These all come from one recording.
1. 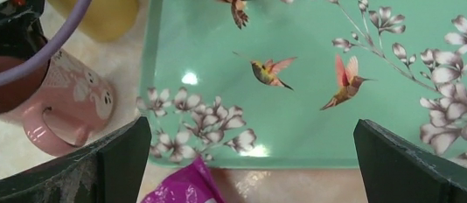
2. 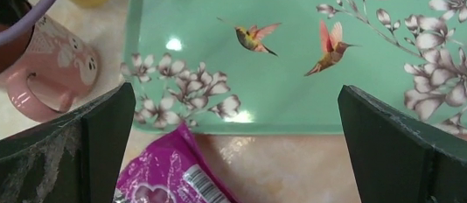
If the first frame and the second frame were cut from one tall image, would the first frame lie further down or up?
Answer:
Up.
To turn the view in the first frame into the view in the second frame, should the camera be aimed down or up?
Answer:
Down.
